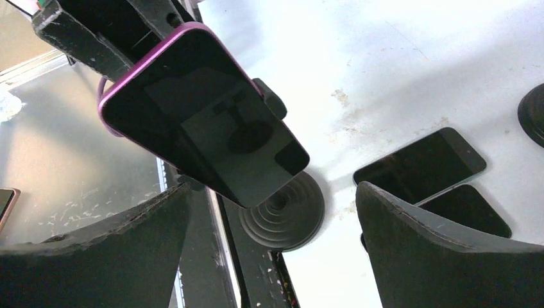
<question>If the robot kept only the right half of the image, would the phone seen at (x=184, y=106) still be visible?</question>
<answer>no</answer>
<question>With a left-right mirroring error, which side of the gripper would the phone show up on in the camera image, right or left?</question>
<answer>right</answer>
